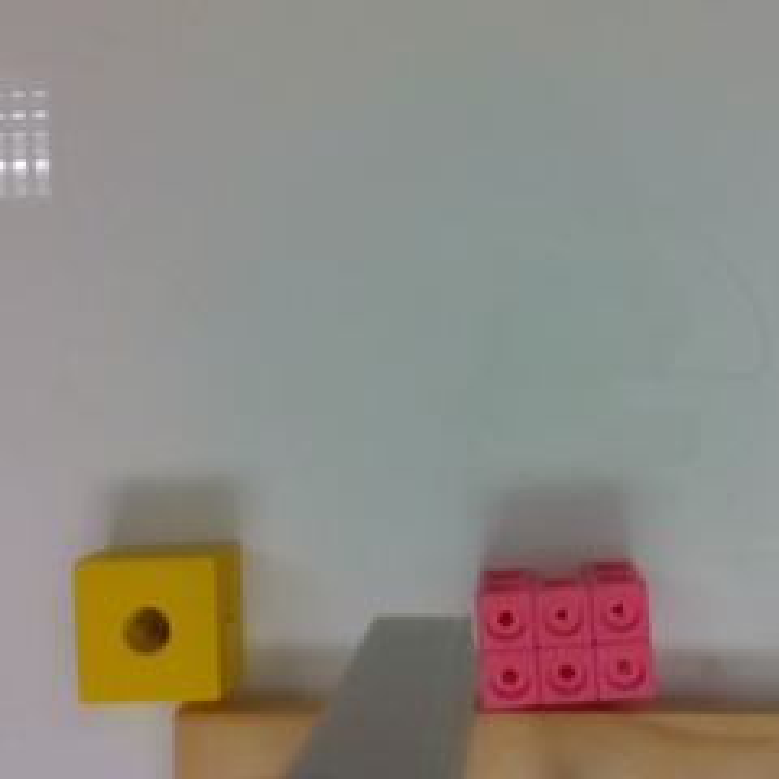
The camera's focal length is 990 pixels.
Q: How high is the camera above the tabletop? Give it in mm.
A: The camera is at 372 mm.
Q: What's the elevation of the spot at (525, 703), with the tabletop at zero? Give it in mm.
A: Its height is 36 mm.
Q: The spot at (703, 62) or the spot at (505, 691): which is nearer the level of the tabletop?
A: It's the spot at (703, 62).
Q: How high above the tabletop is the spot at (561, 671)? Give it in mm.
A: It's 34 mm up.
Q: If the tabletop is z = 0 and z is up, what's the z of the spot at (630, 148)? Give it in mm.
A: It's 0 mm up.
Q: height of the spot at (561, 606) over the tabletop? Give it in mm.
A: Its height is 36 mm.
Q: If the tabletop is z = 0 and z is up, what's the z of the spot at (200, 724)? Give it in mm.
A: Its height is 19 mm.
